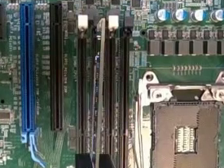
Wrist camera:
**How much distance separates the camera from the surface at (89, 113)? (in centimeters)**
23.5

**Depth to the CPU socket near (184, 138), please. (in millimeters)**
250

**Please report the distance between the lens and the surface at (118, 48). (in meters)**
0.234

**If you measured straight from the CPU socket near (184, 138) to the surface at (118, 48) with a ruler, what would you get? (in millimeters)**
84

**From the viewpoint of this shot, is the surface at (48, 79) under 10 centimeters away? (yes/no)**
No

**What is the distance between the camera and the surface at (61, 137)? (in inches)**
9.3

